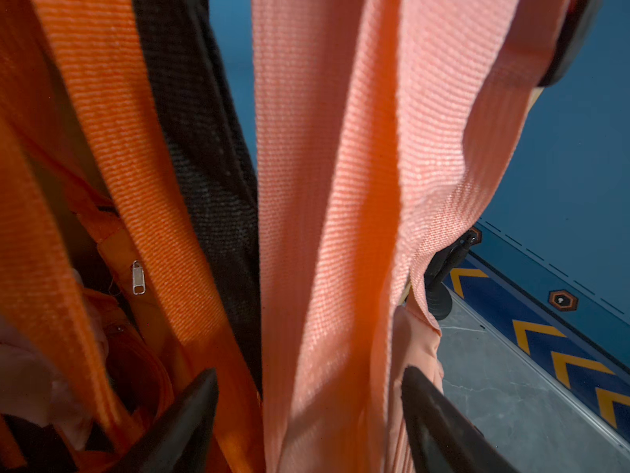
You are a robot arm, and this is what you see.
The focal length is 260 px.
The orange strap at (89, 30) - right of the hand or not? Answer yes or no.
No.
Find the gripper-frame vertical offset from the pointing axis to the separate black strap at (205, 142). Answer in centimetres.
Up 7.7 cm.
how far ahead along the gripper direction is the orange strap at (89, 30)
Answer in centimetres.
0.6 cm.
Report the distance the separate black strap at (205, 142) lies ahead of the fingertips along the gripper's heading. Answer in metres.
0.007 m.
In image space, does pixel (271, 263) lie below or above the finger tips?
Above.
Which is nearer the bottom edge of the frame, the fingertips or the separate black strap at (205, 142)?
The fingertips.
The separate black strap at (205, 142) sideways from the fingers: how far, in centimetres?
Left 2.7 cm.
